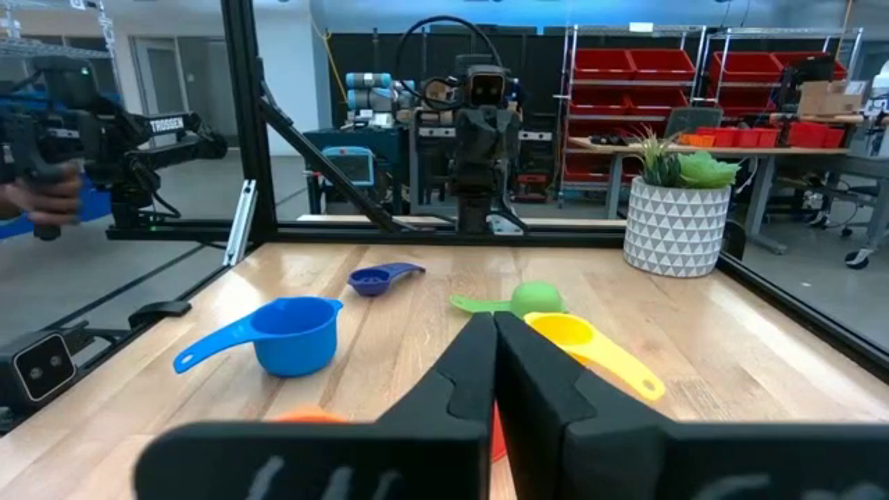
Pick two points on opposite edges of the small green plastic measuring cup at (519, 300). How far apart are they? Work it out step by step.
Physical span ≈ 11.5 cm
Opposite edges: (460, 308), (560, 295)
Span in pixels = sqrt((560 - 460)^2 + (308 - 295)^2) = 101 px
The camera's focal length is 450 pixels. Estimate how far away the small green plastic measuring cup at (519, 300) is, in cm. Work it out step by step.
Depth = focal length * physical span / span in pixels = 450 * 11.5 / 101 = 51.2 cm
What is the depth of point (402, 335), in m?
0.474
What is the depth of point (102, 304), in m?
2.408
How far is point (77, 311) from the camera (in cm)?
228.7
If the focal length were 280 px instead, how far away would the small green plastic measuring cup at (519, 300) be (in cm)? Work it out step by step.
Depth = focal length * physical span / span in pixels = 280 * 11.5 / 101 = 31.9 cm
